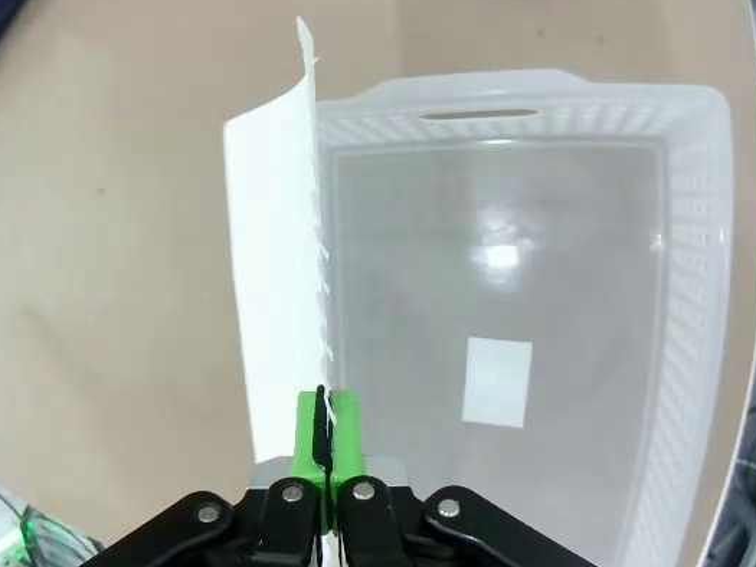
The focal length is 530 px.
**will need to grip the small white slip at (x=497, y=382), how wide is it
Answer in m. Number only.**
0.035

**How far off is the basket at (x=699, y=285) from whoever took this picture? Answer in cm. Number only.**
19.0

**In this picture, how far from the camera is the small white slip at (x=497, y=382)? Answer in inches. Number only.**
11.0

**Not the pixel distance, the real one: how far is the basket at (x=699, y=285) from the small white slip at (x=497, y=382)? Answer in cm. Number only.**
12.5

